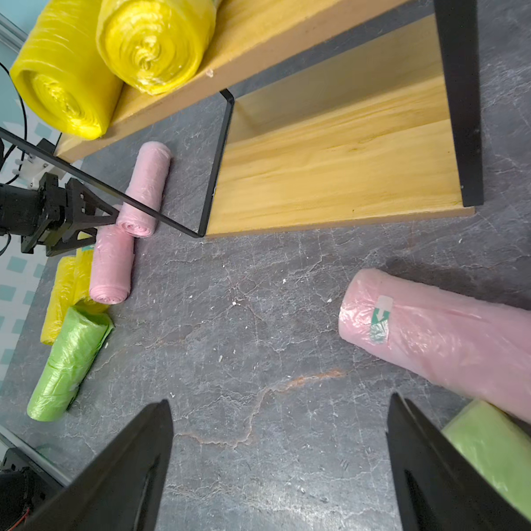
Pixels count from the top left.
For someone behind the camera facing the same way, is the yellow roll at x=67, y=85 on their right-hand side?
No
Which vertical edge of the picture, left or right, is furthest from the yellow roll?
Right
